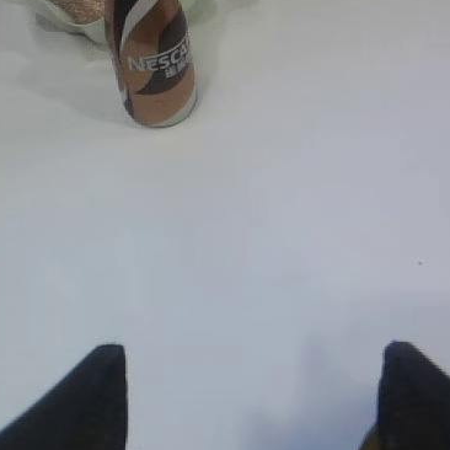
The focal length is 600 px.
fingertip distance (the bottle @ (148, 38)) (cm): 32.6
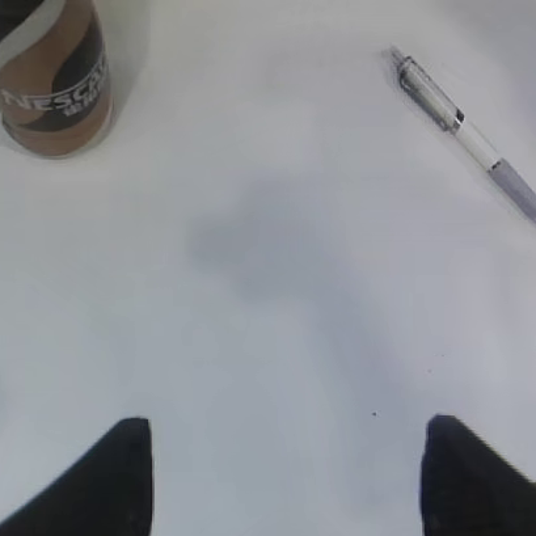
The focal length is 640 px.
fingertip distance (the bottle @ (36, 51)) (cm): 21.2
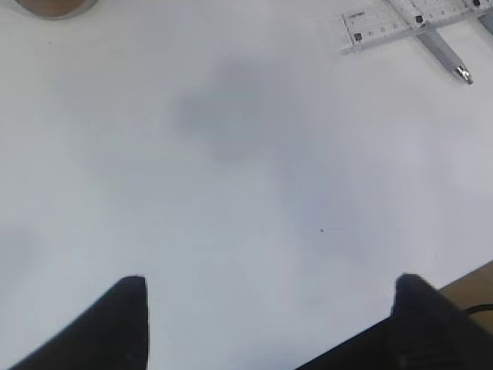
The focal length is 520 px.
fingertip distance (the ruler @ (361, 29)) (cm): 29.6
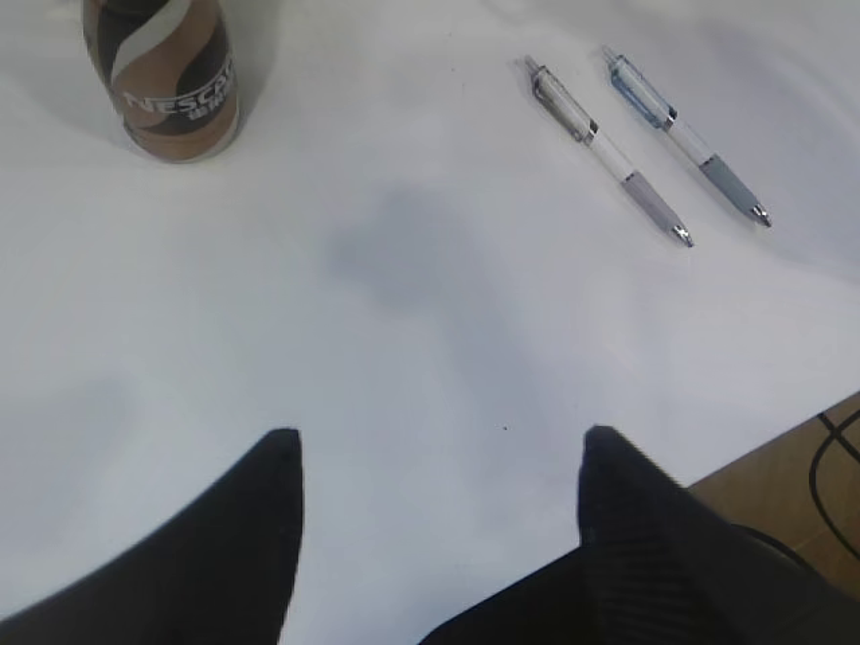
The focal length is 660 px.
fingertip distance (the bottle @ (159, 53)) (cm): 21.5
